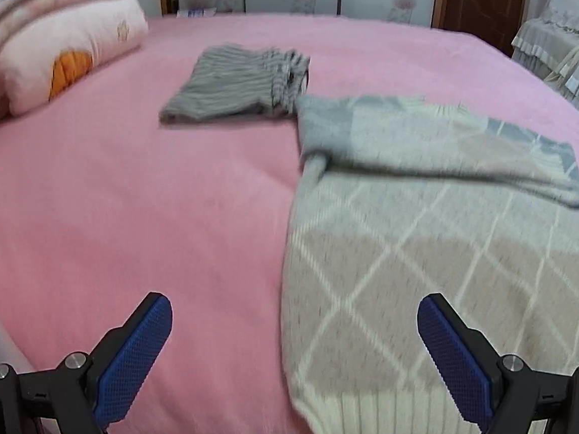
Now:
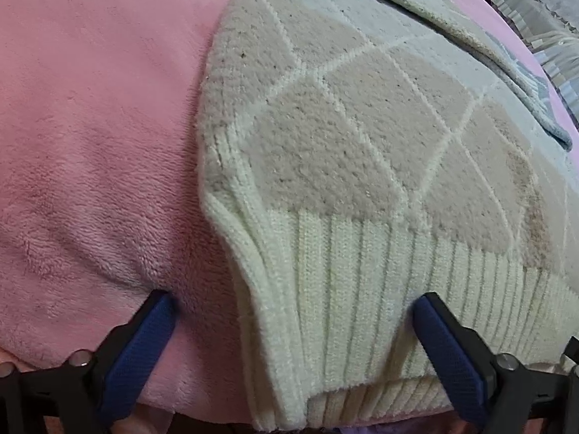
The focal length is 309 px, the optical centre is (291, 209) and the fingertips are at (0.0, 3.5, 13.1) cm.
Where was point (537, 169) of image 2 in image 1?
[546, 280]
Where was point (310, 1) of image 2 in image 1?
[338, 226]
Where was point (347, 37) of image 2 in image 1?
[368, 253]
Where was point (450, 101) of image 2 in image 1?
[453, 270]
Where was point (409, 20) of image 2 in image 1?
[422, 186]
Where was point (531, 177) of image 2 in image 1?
[529, 301]
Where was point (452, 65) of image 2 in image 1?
[461, 220]
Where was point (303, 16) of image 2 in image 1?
[334, 250]
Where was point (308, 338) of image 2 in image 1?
out of view
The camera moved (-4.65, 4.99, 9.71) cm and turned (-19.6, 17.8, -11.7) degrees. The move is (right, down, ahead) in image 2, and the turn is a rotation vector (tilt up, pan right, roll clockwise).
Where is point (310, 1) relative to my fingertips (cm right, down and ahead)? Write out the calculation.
Same point in image 1: (338, 226)
Lens distortion: too large to triangulate
Depth ≈ 14.9 cm
Right of the camera ≈ 1.1 cm
Down from the camera ≈ -12.0 cm
Offset = (right, down, depth) - fingertips = (1.1, -12.0, 14.9) - (0.0, 3.5, 13.1) = (1.1, -15.5, 1.8) cm
Would closing now pinch that exact spot? no
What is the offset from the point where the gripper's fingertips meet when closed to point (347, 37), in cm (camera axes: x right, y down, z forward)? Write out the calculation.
Same point in image 1: (368, 253)
Lens distortion: too large to triangulate
Depth ≈ 14.2 cm
Right of the camera ≈ 2.9 cm
Down from the camera ≈ -9.0 cm
Offset = (right, down, depth) - fingertips = (2.9, -9.0, 14.2) - (0.0, 3.5, 13.1) = (2.9, -12.5, 1.1) cm
Would closing now pinch that exact spot? no
